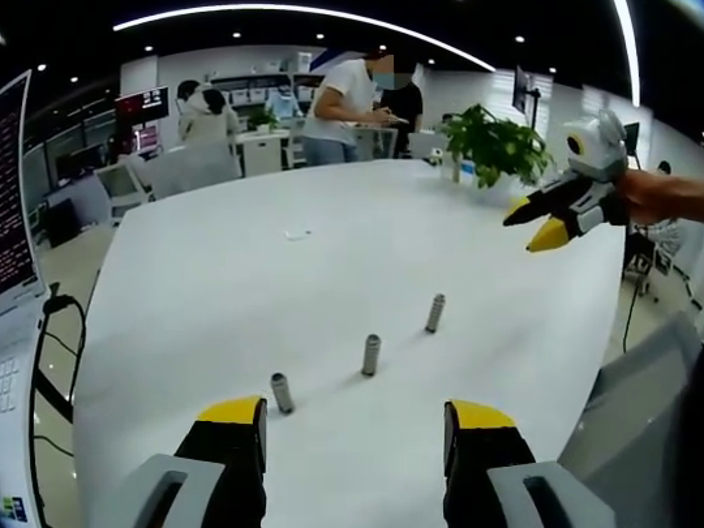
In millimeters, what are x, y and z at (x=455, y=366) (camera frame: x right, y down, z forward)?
(123, 122, 296)

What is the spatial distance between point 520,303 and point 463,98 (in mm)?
6888

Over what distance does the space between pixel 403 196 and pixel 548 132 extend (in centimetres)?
546.4

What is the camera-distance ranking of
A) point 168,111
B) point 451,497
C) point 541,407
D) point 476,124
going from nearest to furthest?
point 451,497, point 541,407, point 476,124, point 168,111

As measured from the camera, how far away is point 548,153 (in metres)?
0.68

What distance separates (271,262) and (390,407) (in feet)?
1.08

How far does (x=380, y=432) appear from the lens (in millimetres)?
228

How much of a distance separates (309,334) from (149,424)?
23.3 centimetres

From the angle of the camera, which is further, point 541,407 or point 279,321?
point 279,321

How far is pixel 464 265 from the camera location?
1.623 feet

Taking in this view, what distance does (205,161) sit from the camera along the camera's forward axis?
3.565ft

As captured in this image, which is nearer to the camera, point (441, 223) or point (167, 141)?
point (441, 223)

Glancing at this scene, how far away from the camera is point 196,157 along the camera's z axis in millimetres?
1051

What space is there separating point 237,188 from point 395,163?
2.571ft

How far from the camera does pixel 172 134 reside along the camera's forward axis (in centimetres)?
433.3

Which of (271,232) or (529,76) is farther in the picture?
(529,76)

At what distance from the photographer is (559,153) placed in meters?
3.92

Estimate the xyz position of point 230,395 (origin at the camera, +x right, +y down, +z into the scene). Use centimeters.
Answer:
(-13.3, 13.9, 25.1)

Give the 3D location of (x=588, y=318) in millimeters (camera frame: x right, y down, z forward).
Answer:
(433, 94, 359)

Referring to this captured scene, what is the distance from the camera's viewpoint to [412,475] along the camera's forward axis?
0.19m

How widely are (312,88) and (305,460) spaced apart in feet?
20.21

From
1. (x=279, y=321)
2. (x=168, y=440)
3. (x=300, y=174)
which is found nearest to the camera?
(x=168, y=440)

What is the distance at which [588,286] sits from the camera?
0.45 m
